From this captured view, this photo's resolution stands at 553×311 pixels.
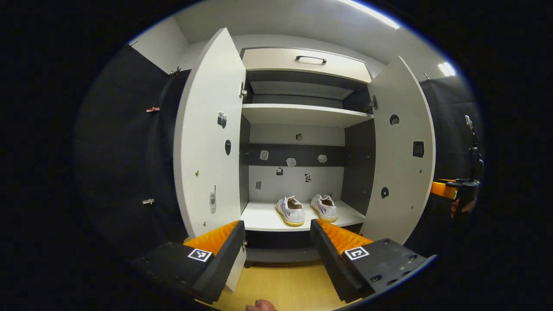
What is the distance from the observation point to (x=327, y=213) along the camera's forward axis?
0.429 m

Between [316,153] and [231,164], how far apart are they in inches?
17.86

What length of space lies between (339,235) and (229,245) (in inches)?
3.80

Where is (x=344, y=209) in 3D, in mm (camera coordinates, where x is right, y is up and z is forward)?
(308, -270, 525)

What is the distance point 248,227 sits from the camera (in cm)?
39.7

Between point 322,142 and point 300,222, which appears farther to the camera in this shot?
point 322,142

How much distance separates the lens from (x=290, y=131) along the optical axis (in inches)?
26.05

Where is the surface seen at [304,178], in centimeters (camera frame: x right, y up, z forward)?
(14.4, -12.1, 66.9)

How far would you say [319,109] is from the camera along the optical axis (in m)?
0.434

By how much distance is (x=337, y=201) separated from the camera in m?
0.647

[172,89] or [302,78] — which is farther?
[172,89]

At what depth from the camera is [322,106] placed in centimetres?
67.7

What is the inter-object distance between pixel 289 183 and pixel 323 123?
37.1 centimetres

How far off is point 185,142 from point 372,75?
0.647 meters

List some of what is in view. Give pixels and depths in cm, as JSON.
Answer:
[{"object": "dark handle", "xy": [324, 60], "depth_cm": 39.6}, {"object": "shoe cabinet", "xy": [302, 115], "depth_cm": 51.3}]

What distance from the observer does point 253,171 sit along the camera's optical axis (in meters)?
0.662

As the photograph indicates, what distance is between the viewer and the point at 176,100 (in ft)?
2.468
